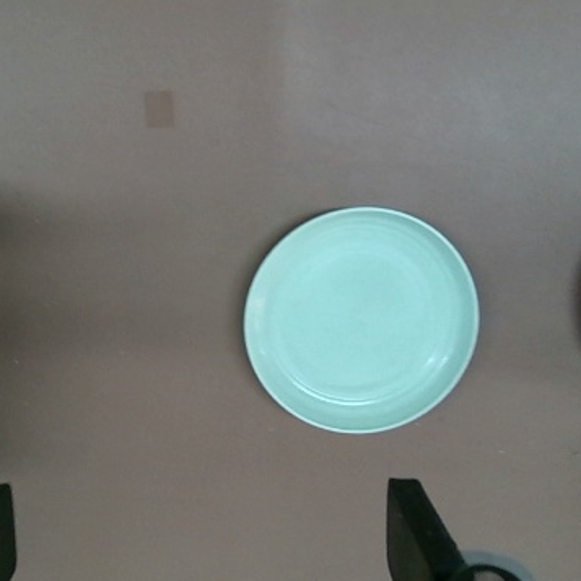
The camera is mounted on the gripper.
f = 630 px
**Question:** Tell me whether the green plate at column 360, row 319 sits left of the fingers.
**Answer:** no

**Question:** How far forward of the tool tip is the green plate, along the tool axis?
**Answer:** 38.5 cm

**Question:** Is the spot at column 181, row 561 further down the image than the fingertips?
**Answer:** yes

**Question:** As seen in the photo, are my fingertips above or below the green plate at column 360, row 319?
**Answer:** below

